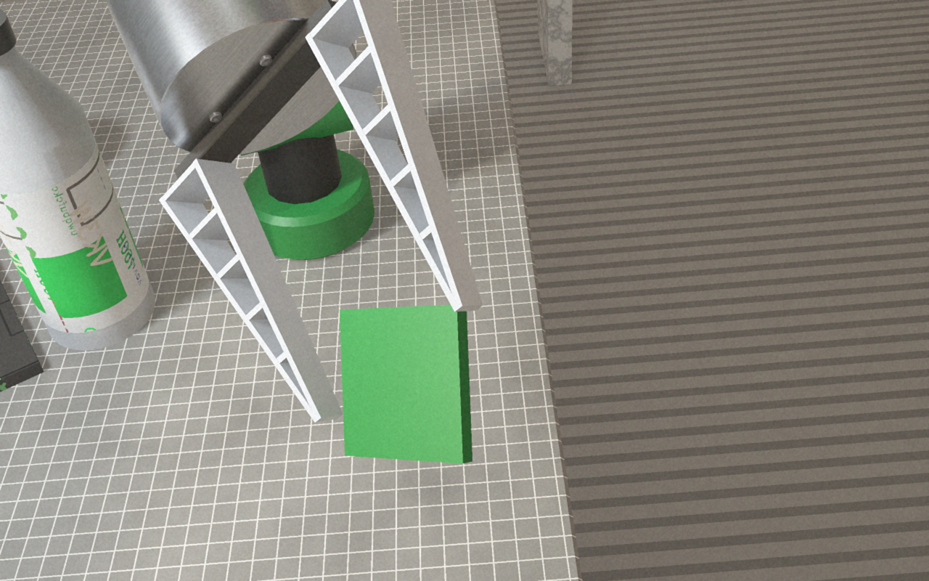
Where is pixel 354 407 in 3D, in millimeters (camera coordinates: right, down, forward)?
(-40, 43, 367)

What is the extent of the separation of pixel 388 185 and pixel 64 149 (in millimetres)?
247

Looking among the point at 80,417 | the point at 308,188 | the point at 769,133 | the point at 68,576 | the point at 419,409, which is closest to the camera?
the point at 419,409

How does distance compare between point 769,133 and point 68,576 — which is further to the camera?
point 769,133

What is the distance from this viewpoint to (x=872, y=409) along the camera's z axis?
1.532m

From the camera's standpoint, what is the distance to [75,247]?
1.801ft

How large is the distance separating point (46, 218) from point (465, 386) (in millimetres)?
299

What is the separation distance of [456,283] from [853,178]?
1.783 metres

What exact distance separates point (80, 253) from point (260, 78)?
221 millimetres

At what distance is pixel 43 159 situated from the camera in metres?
0.511

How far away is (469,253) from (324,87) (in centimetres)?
23.8

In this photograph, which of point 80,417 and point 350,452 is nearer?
point 350,452

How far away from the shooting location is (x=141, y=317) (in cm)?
60.6

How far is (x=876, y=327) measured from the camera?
165.3 cm

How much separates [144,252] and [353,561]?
28.4 cm

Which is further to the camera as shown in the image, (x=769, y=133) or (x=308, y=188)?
(x=769, y=133)

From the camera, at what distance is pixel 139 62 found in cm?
38.6

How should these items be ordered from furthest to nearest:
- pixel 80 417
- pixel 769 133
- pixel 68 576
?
pixel 769 133 > pixel 80 417 > pixel 68 576

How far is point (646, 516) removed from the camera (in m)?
1.422

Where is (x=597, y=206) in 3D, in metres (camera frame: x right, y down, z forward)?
(0.255, -0.161, 1.930)

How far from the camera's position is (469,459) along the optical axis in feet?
1.123

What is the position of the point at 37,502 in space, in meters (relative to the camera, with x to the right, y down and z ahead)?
(-0.221, 0.110, 0.520)

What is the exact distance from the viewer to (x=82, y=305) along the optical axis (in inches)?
22.61
